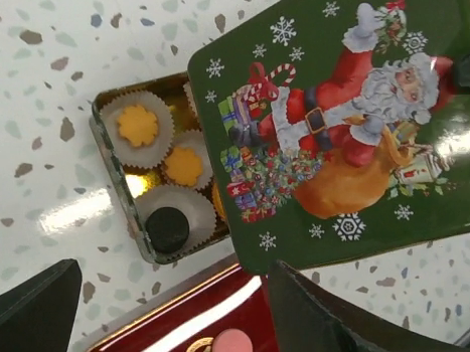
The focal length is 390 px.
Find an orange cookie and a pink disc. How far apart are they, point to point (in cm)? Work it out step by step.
Orange cookie: at (137, 123), depth ≈ 39.9 cm
Pink disc: at (232, 345), depth ≈ 41.0 cm
Gap in the image plane ≈ 25.1 cm
Depth gap = 41.0 - 39.9 = 1.1 cm
Straight-line distance = √(gap in the image plane² + depth gap²) = √(25.1² + 1.1²) = 25.1 cm
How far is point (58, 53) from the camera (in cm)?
40.5
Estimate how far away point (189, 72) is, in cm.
28.8
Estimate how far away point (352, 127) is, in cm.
22.8
